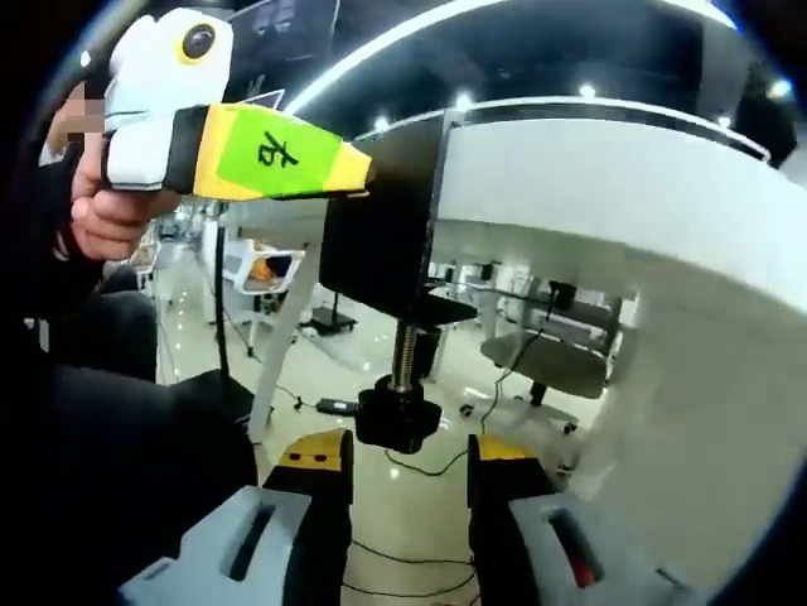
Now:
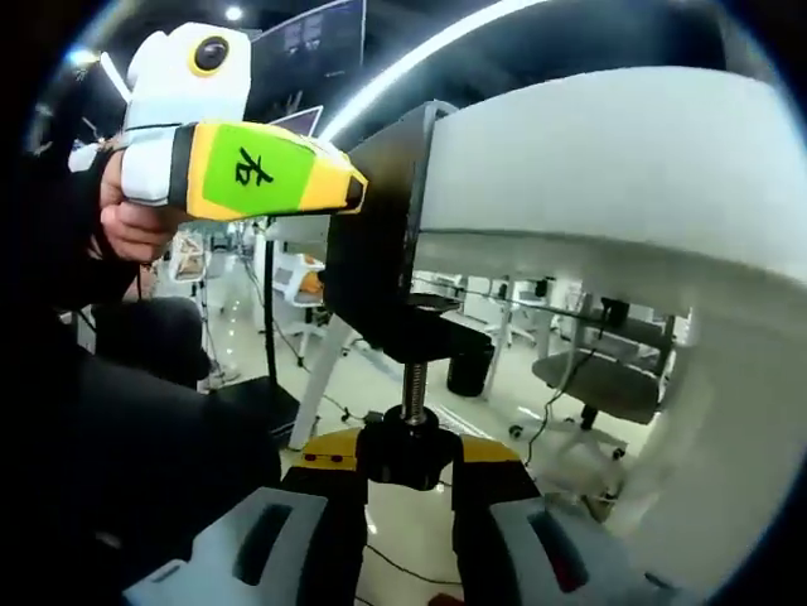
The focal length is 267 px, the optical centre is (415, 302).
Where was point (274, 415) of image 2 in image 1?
[229, 409]
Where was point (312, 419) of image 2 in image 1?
[266, 410]
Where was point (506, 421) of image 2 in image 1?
[456, 400]
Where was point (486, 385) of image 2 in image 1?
[434, 367]
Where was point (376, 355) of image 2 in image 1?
[323, 341]
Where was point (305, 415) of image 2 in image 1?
[260, 407]
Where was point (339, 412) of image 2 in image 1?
[292, 401]
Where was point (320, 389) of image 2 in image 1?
[274, 378]
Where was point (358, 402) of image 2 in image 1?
[310, 389]
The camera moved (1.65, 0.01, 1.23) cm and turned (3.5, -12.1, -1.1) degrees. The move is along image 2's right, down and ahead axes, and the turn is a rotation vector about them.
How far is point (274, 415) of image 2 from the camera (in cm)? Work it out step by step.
Match in image 1: (229, 409)
Lens distortion: too large to triangulate
Depth by eye ≈ 85.2 cm
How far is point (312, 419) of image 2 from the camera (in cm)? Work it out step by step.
Match in image 1: (266, 410)
Lens distortion: too large to triangulate
Depth by eye ≈ 77.0 cm
